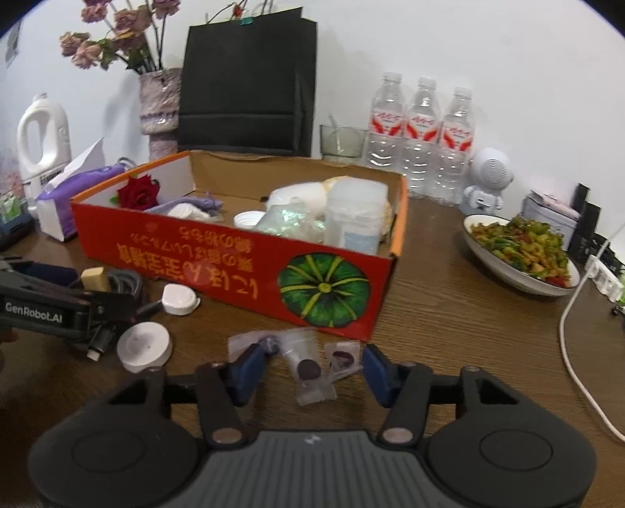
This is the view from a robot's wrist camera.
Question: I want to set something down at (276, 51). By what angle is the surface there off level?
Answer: 85 deg

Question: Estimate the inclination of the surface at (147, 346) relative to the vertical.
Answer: 88 deg

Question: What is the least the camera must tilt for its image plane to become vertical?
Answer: 30 deg

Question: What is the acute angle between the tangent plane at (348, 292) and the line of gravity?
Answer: 1 deg

